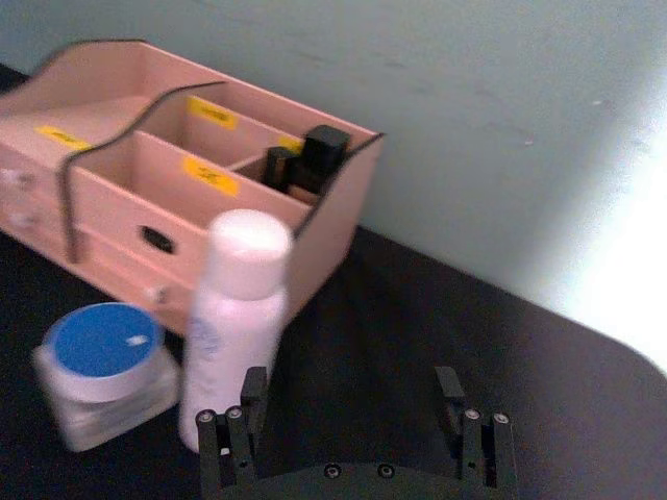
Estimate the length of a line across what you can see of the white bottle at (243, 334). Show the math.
Actual size ≈ 4.3 cm
Opposite edges: (188, 324), (278, 341)
Size in pixels = √((278 - 188)² + (341 - 324)²) = 92 px
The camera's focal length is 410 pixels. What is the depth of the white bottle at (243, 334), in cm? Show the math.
Depth = focal length · actual size / size in pixels = 410 · 4.3 / 92 = 19.2 cm
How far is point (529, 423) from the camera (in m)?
0.314
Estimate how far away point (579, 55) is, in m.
0.356
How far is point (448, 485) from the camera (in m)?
0.103
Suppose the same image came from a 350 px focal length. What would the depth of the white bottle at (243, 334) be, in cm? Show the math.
Depth = focal length · actual size / size in pixels = 350 · 4.3 / 92 = 16.4 cm
